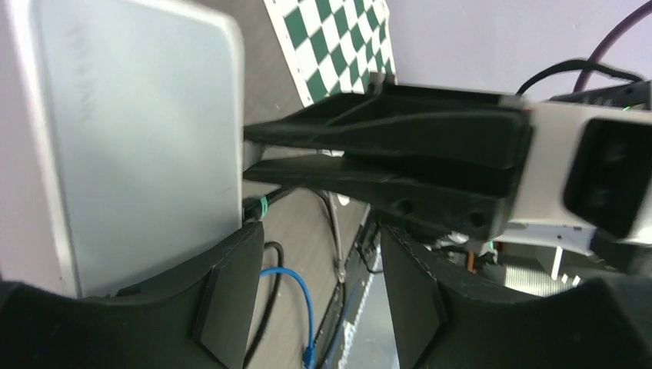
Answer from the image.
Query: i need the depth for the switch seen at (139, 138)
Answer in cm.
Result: 8.1 cm
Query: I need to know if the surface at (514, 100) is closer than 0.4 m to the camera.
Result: yes
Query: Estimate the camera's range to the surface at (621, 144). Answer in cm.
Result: 12.4 cm
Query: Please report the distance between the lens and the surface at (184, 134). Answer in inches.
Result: 3.7 in
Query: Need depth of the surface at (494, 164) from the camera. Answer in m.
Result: 0.142 m
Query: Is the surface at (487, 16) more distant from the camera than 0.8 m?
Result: no
